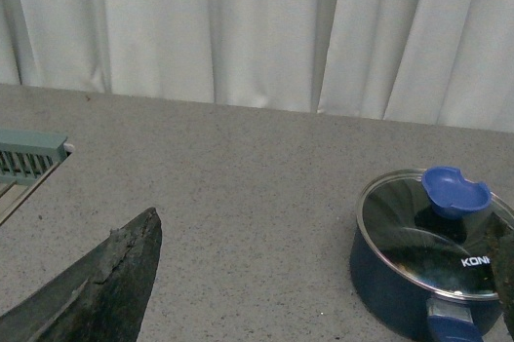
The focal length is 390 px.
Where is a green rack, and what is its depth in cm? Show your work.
Position in the image: (12, 161)
Edge pixels: (17, 183), (21, 131)
Size in pixels = √((21 − 17)² + (183 − 131)²) = 52 px
Physical size ≈ 8.9 cm
Depth = focal length × physical size ÷ size in pixels = 390 × 8.9 ÷ 52 = 66.8 cm
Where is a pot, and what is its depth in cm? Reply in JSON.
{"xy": [401, 285], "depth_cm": 33.9}
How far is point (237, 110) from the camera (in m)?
0.735
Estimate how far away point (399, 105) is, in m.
0.714
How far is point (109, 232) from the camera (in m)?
0.465
